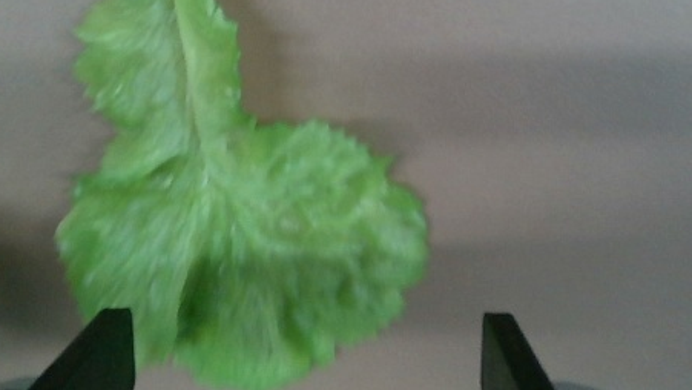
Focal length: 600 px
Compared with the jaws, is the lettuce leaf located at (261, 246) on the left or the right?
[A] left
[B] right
[A]

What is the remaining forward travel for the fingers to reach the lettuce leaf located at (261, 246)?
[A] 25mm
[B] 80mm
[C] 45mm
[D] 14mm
[C]

